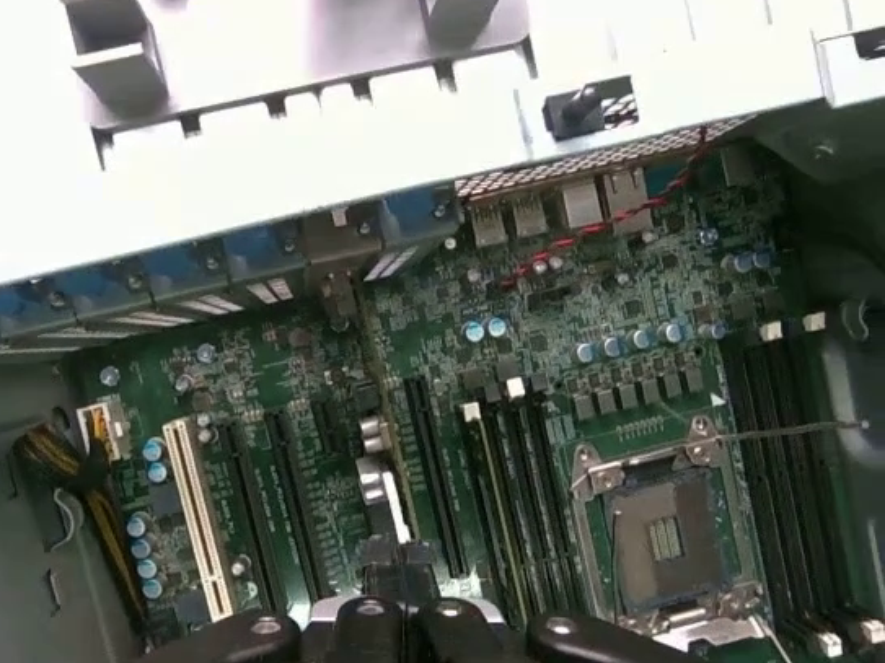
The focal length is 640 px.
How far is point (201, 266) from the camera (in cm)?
16.5
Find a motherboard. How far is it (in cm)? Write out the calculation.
Location: (567, 404)
Endpoints: (137, 568), (828, 431)
Apparent span = sqrt((828 - 137)**2 + (568 - 431)**2) = 704 px
Actual span ~ 31.6 cm
Distance from the camera = focal length * actual span / apparent span = 640 * 31.6 / 704 = 28.7 cm
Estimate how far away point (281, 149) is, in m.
0.13
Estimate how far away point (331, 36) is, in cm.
29.3
